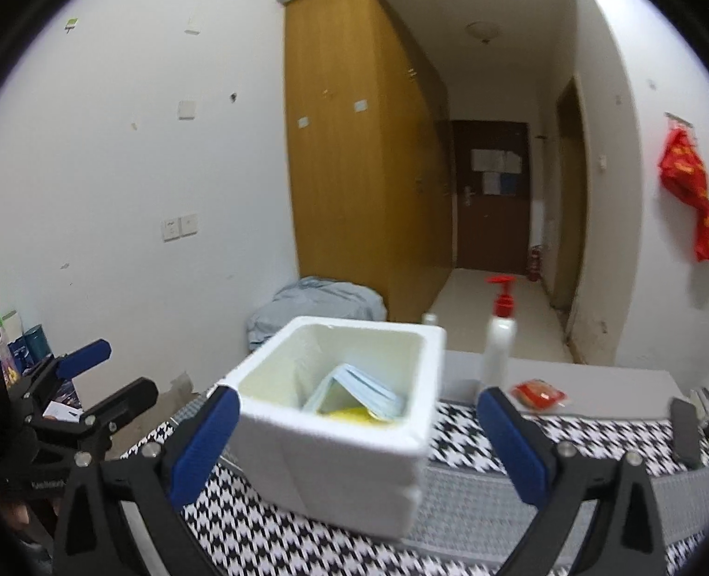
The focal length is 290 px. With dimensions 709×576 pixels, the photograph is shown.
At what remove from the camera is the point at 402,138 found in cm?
154.9

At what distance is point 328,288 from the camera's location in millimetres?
1591

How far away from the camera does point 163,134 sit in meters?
0.845

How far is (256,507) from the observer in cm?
24.0

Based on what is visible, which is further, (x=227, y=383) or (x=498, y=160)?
(x=498, y=160)

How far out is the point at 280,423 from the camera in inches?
6.93

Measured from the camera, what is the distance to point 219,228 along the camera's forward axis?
1201 millimetres

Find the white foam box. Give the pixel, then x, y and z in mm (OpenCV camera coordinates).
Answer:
(338, 455), at (-11, 111, 167)

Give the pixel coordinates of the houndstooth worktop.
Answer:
[566,436]

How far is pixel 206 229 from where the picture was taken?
1.139 meters

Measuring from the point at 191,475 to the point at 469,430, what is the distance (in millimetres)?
372

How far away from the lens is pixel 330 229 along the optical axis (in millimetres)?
1582

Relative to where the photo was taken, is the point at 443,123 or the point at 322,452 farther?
the point at 443,123

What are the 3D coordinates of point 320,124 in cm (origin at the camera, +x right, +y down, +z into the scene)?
(-19.0, -91.1, 138.9)

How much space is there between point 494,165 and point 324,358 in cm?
374.3

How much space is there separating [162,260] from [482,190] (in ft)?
11.780

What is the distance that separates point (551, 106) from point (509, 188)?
1.353 meters

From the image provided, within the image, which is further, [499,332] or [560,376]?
[560,376]

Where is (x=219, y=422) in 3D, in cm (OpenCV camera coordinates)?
(-4.9, 4.7, 8.6)
